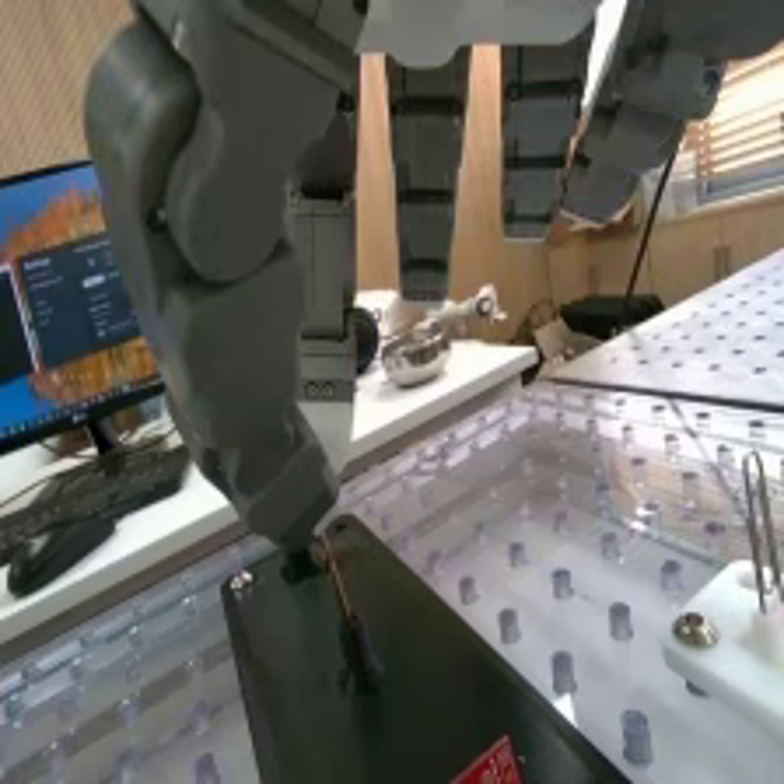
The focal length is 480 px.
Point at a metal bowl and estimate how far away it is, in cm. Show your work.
Position in the image: (414, 358)
Opposite edges: (386, 372), (449, 340)
Span in the image = √((449 - 386)² + (372 - 340)²) = 71 px
Actual span ≈ 10.9 cm
Distance from the camera = focal length · actual span / span in the image = 480 · 10.9 / 71 = 73.7 cm
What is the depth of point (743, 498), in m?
0.182
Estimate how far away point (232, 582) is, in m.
0.223
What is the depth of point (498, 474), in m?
0.262
